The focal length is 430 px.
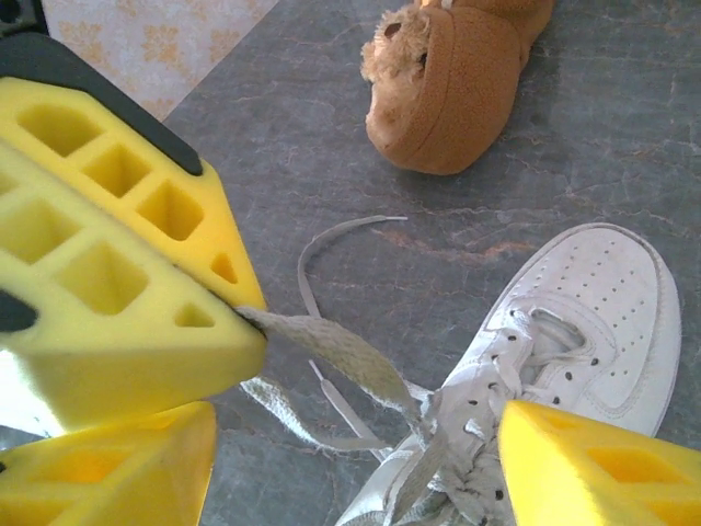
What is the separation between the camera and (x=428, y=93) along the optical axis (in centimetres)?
27.9

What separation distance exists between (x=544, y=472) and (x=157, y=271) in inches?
2.90

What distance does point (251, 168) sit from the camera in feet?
1.446

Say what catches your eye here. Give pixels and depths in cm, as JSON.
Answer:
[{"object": "brown teddy bear", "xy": [449, 88], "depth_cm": 27.7}]

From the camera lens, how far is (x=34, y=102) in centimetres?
7.4

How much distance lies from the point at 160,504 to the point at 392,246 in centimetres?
27.9

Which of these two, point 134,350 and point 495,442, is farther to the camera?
point 495,442

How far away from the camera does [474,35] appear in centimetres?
28.0

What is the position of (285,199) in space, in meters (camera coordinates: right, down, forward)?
(-0.065, -0.056, 0.403)

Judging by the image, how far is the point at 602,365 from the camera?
194 mm

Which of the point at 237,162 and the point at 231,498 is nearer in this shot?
the point at 231,498

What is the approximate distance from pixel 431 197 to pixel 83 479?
0.304m

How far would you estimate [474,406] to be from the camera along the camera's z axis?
186mm

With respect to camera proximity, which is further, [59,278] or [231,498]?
[231,498]

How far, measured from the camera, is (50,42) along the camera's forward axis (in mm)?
84

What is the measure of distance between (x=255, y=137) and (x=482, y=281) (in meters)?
0.292

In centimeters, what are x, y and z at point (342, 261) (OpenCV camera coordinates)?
(-1.0, 0.2, 34.9)

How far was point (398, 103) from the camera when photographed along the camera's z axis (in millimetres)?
294
